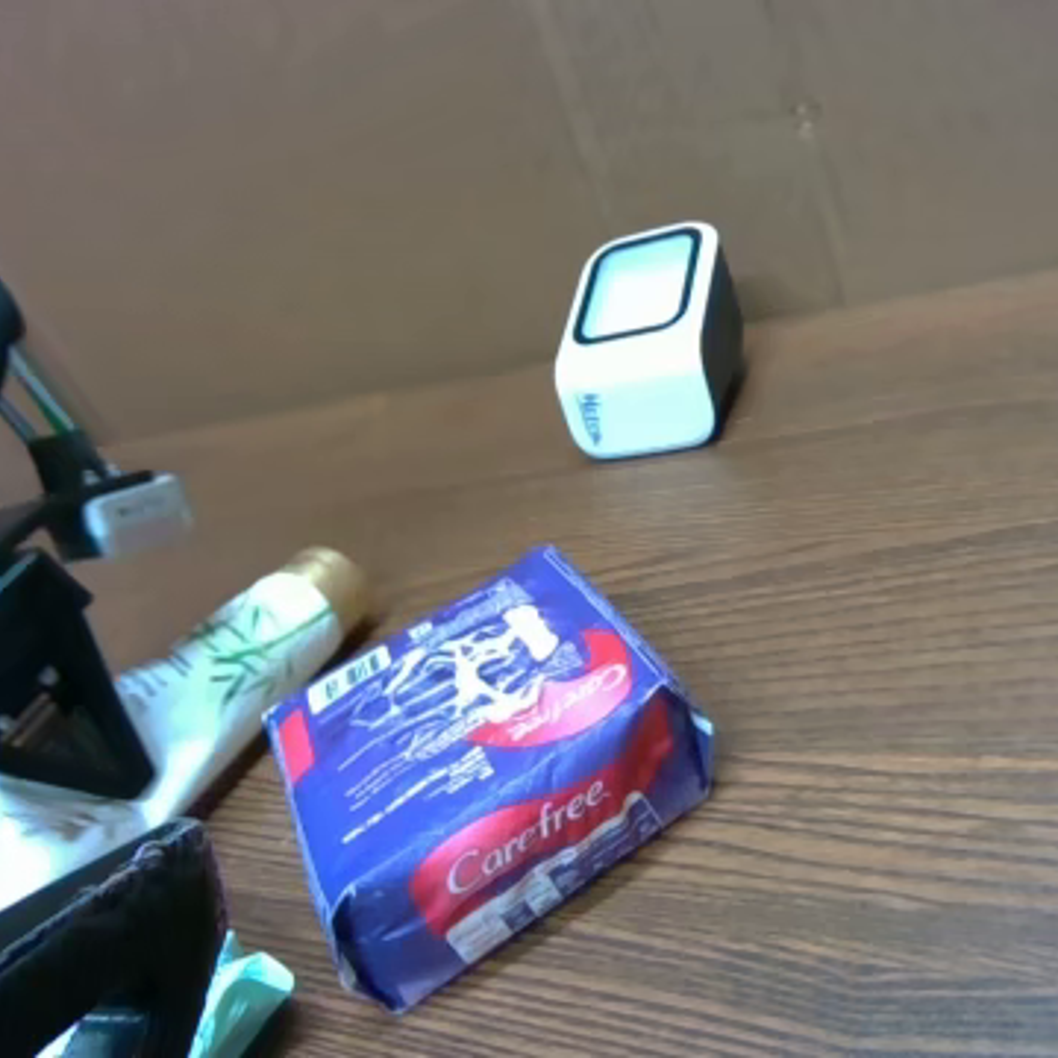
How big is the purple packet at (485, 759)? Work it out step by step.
Real size ≈ 12.2 cm
Edges: (309, 880), (649, 648)
Apparent size = sqrt((649 - 309)^2 + (880 - 648)^2) = 412 px
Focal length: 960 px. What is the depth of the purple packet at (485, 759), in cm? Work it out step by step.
Depth = focal length * real size / apparent size = 960 * 12.2 / 412 = 28.4 cm
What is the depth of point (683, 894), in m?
0.30
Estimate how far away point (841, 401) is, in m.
0.53
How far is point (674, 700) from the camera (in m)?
0.30
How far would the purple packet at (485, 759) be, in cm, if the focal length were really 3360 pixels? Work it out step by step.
Depth = focal length * real size / apparent size = 3360 * 12.2 / 412 = 99.5 cm
